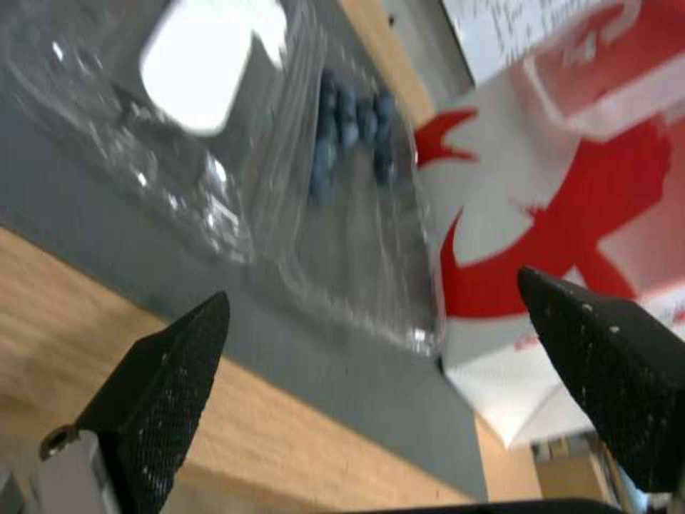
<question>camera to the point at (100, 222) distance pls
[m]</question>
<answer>I'd estimate 0.116 metres.</answer>
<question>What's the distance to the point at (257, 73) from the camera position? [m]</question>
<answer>The camera is 0.221 metres from the point at (257, 73).</answer>
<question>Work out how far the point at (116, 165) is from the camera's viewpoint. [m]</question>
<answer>0.127 metres.</answer>
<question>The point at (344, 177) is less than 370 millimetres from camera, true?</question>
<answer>yes</answer>
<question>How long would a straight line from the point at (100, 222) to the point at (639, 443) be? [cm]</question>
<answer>My estimate is 15.5 centimetres.</answer>
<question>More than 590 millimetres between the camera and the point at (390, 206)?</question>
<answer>no</answer>
